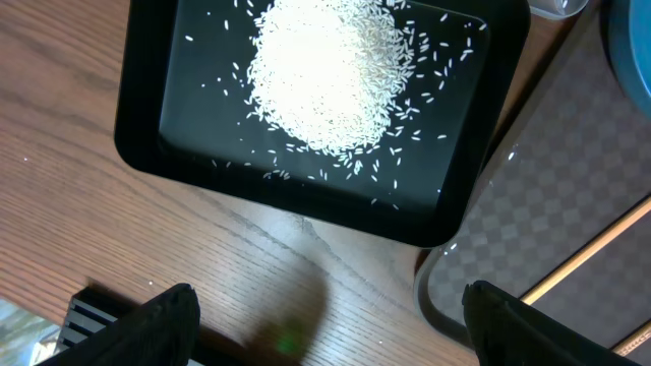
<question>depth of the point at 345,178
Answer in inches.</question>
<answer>about 11.0 in</answer>
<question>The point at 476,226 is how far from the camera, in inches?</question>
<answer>about 10.9 in</answer>
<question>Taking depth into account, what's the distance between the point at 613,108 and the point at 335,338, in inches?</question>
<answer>about 11.8 in</answer>
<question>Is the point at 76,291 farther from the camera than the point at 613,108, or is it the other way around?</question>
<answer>the point at 76,291</answer>
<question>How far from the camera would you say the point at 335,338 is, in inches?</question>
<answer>about 12.3 in</answer>
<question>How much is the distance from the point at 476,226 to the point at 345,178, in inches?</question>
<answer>about 4.6 in</answer>
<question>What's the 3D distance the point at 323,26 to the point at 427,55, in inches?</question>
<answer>about 3.3 in</answer>
